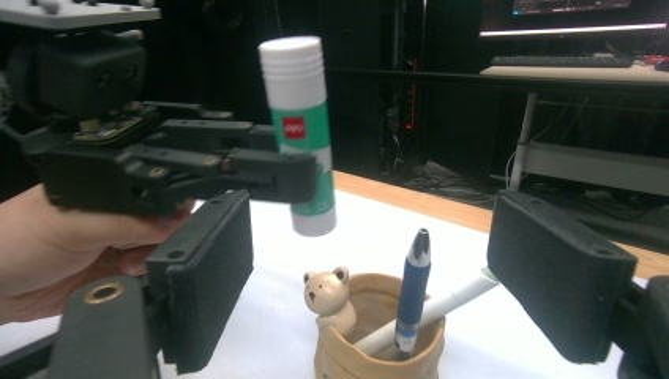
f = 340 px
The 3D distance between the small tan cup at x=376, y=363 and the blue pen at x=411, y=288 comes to six centimetres.
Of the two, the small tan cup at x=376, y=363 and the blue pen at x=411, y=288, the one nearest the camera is the blue pen.
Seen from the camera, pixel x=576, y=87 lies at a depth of ninety-five centimetres.
